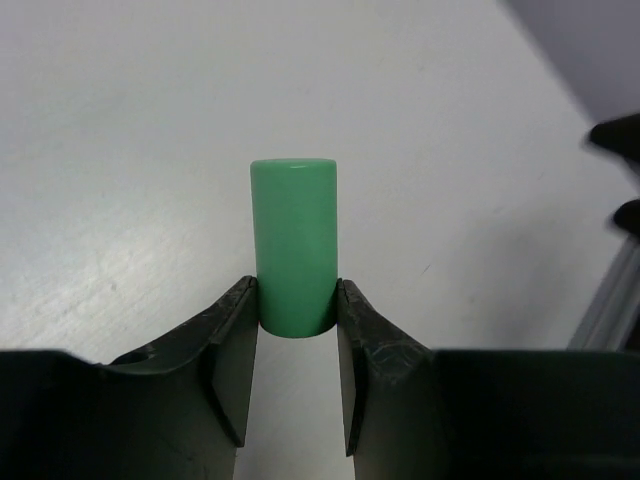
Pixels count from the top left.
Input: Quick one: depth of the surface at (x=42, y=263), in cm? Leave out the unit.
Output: 21.4
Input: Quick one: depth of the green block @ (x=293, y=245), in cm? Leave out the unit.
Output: 12.4
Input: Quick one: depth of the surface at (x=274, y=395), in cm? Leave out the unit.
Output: 24.8
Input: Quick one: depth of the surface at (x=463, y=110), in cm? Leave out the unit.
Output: 37.6
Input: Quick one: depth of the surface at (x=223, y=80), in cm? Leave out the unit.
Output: 28.2
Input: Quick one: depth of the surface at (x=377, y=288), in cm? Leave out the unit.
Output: 29.5
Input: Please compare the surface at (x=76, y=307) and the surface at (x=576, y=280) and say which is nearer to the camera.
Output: surface at (x=76, y=307)
